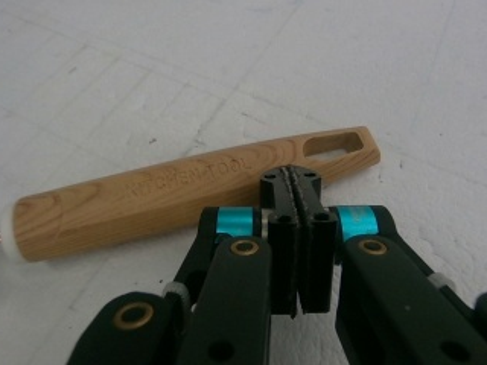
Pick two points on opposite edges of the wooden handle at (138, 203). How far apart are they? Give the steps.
Actual size ≈ 12.3 cm
Opposite edges: (3, 236), (377, 146)
Apparent size = √((377 − 3)² + (236 − 146)²) = 385 px
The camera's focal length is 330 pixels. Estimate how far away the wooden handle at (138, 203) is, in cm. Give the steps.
Depth = focal length × actual size ÷ apparent size = 330 × 12.3 ÷ 385 = 10.5 cm
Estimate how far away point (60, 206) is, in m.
0.10
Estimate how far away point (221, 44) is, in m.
0.16
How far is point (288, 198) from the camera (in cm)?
8.3
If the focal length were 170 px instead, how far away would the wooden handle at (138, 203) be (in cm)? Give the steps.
Depth = focal length × actual size ÷ apparent size = 170 × 12.3 ÷ 385 = 5.4 cm
